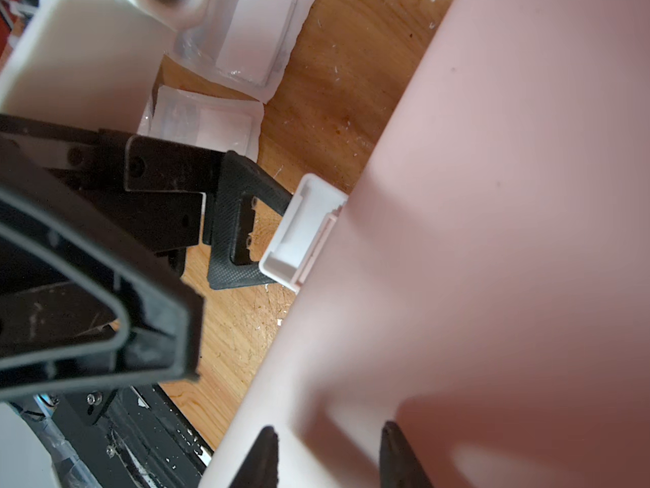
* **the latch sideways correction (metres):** 0.011 left
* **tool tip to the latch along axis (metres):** 0.047
